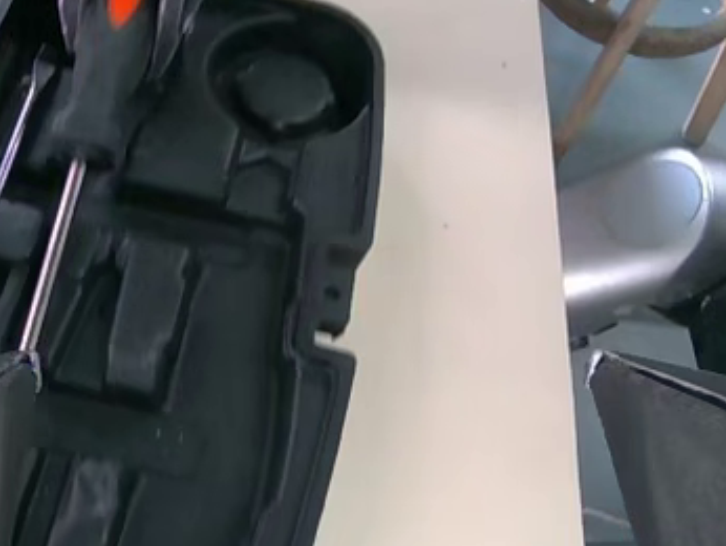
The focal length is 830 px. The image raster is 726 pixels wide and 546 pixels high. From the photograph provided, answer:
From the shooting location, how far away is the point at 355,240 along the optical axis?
0.827 feet

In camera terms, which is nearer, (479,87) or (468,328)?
(468,328)

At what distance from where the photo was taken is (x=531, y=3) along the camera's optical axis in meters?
0.368

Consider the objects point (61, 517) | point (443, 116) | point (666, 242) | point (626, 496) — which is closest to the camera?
point (626, 496)

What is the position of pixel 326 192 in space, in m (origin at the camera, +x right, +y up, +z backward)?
(-0.012, 0.025, -0.264)

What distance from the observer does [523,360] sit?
276mm

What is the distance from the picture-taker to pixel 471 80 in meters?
0.336

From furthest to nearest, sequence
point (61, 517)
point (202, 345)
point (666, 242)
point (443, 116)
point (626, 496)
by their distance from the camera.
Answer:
point (666, 242), point (443, 116), point (202, 345), point (61, 517), point (626, 496)

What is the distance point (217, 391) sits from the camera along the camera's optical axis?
0.238 m

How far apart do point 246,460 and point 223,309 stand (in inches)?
1.95

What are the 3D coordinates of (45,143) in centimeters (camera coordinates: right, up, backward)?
(-10.2, 4.2, -25.8)

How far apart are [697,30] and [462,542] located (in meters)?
1.122

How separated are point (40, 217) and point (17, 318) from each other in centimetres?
3.3

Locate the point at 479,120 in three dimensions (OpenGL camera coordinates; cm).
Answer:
(4.3, 5.7, -32.6)

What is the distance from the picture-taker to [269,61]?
0.294 m

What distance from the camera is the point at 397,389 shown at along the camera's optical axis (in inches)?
10.22

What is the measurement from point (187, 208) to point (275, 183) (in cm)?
3.0

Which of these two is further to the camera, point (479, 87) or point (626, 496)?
point (479, 87)

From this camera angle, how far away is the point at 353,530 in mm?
234

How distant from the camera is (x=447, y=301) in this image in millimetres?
281

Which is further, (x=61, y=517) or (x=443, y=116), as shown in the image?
(x=443, y=116)

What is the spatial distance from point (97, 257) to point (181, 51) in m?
0.083
